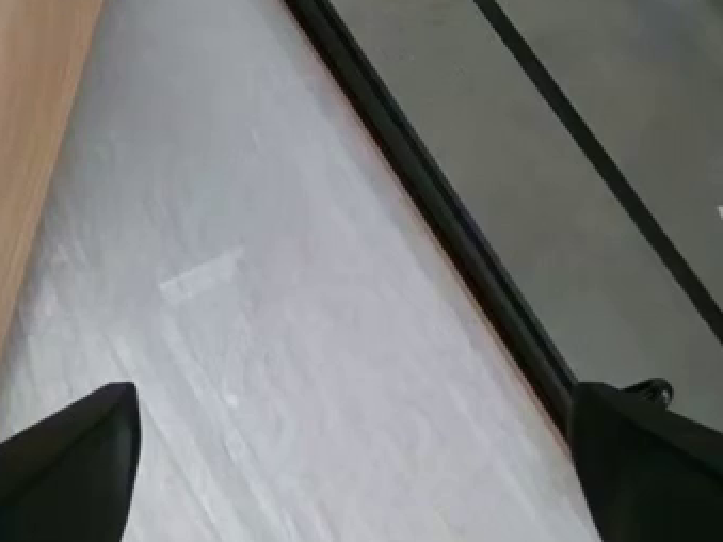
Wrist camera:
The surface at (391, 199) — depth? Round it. about 0.5 metres
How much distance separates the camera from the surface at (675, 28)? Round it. about 2.3 metres
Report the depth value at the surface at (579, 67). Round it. about 2.0 metres
